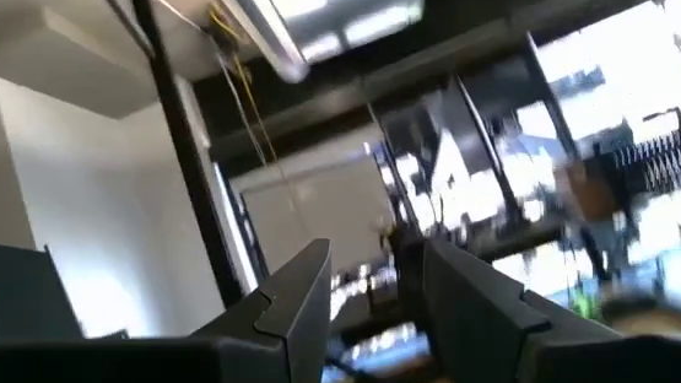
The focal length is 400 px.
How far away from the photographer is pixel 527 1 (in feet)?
9.46

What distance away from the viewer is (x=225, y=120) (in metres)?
3.04

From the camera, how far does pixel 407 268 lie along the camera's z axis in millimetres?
672

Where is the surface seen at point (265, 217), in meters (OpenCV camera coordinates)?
(-0.581, 0.205, 3.127)

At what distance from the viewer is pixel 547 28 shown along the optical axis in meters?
2.85

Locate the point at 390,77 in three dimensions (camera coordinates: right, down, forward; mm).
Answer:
(377, -848, 2972)

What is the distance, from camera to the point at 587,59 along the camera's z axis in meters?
2.82

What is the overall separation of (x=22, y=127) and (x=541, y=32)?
3.34 meters

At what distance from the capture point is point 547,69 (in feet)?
9.39

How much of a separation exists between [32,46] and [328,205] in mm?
1983

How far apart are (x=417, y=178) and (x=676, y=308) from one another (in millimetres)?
2320

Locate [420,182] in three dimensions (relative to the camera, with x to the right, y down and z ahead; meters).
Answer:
(0.587, -0.068, 2.928)

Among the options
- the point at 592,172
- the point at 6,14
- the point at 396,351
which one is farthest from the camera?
the point at 592,172

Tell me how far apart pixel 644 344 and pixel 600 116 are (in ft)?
10.93

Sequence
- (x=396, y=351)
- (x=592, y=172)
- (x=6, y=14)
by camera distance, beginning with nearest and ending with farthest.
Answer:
(x=396, y=351) < (x=6, y=14) < (x=592, y=172)

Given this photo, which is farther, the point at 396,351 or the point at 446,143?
the point at 446,143

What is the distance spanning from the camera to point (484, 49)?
2.92 m

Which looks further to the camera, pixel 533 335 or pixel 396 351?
pixel 396 351

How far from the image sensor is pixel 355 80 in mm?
2980

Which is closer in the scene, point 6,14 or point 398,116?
point 6,14

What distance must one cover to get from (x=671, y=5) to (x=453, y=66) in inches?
61.23

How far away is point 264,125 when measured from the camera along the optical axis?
3026 mm

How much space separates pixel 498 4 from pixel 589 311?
297.3 cm
